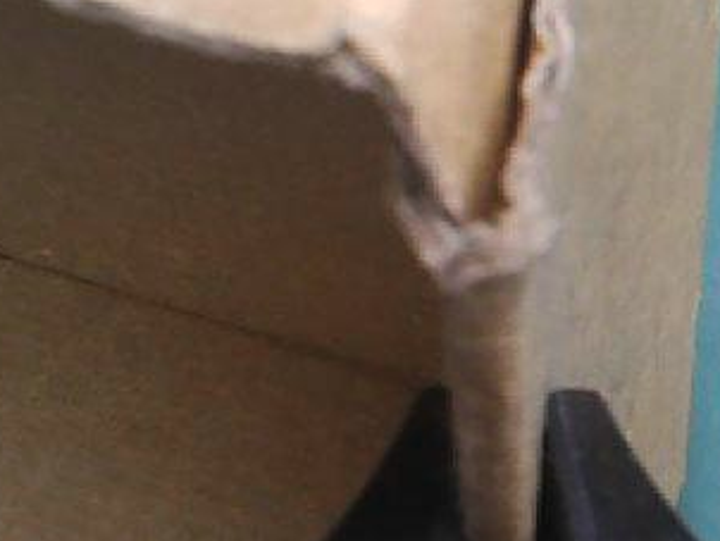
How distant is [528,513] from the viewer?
0.322 feet

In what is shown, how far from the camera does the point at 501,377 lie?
0.285 ft

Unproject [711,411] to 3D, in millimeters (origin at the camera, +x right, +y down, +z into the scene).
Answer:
(90, 36, 300)

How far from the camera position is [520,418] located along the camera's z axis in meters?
0.092

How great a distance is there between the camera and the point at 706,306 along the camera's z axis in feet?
1.013

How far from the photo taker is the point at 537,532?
10.6 cm

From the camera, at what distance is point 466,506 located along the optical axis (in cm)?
9.5

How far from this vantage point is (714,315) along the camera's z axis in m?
0.307

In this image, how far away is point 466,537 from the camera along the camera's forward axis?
93 millimetres

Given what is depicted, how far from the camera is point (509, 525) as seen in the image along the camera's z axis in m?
0.098
